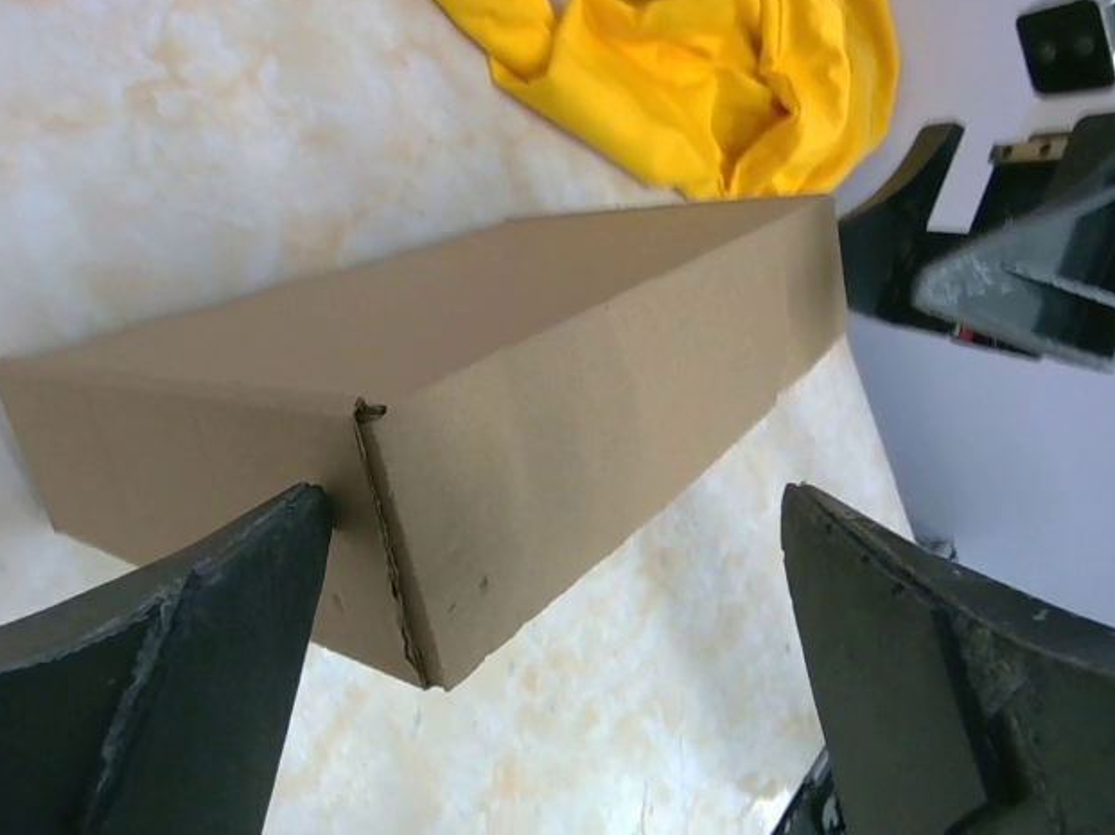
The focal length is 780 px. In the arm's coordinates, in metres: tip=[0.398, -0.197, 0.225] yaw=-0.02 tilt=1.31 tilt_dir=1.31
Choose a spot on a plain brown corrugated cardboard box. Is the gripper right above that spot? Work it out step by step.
Plain brown corrugated cardboard box: pixel (501, 381)
Going straight down, the gripper lands at: (497, 518)
Error right in the image ≈ -0.007 m
Error up in the image ≈ 0.027 m
Image right, in the arm's axes = (cos(yaw), sin(yaw)) = (cos(-0.02), sin(-0.02)) = (1.000, -0.020)
Image up, in the arm's axes = (-sin(yaw), cos(yaw)) = (0.020, 1.000)
Move = error right * image right + error up * image up = -0.007 * (1.000, -0.020) + 0.027 * (0.020, 1.000) = (-0.006, 0.027) m
New position = tip + move = (0.398, -0.197) + (-0.006, 0.027) = (0.392, -0.170) m
Distance to move = sqrt((-0.006)^2 + 0.027^2) = 0.028 m
Lined up (within 0.02 m)? 0.028 >= 0.02, so no
